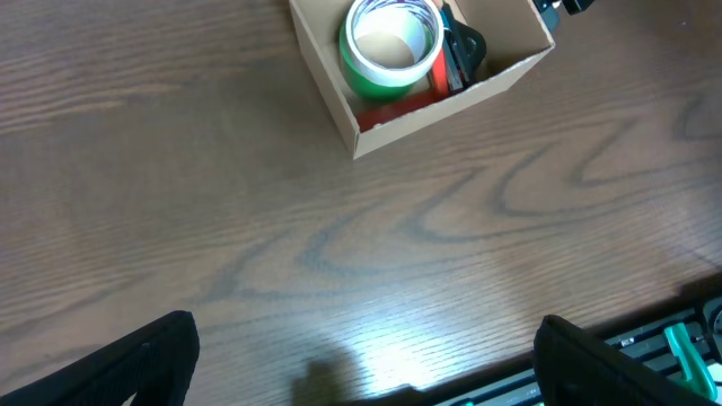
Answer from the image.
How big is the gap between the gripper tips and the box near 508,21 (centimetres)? 35.6 cm.
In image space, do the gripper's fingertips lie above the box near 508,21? No.
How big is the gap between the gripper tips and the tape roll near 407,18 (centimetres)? 34.2 cm.
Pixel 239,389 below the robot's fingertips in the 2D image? Yes.
